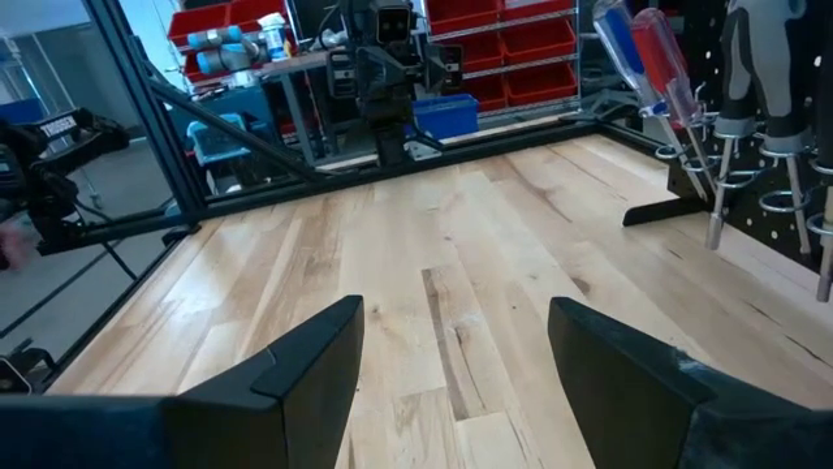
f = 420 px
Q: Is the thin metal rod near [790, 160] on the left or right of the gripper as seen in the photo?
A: Right
